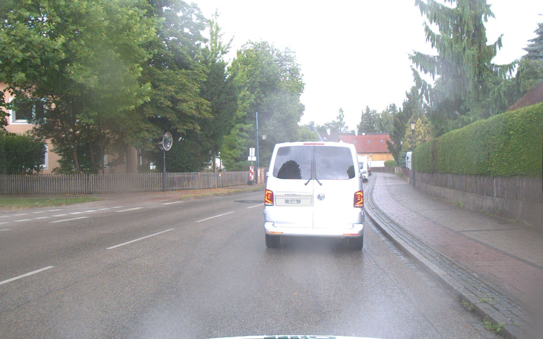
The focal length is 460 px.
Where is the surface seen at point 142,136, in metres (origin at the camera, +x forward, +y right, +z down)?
(21.91, -6.42, -1.40)

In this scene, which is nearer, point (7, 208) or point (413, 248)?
point (413, 248)

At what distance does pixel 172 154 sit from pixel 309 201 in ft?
64.1

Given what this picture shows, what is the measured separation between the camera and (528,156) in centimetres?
1054

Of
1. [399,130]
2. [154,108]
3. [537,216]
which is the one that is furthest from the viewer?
[399,130]

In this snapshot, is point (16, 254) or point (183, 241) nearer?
point (16, 254)

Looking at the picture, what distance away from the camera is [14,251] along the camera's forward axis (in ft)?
27.5

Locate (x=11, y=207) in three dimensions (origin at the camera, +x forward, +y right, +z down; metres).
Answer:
(16.28, -9.42, 1.38)

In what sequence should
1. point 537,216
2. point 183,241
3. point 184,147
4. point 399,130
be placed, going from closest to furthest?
point 183,241
point 537,216
point 184,147
point 399,130

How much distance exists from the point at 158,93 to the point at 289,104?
26861mm

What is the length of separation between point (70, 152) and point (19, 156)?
2756mm

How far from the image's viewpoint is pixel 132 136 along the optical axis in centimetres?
2195

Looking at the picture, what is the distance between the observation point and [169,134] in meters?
25.0

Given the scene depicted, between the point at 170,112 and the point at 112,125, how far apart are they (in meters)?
2.83

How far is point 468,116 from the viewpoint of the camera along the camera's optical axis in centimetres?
1953

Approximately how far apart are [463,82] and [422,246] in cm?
1428

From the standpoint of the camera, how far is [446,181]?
18.5 meters

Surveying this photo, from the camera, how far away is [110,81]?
16.6 m

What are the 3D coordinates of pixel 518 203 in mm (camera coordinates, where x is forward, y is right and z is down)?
(11087, 5893, 854)

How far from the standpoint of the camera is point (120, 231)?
35.6 ft

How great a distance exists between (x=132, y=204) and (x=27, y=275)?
12164mm

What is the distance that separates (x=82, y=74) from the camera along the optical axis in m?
15.9

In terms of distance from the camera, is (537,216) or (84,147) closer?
(537,216)
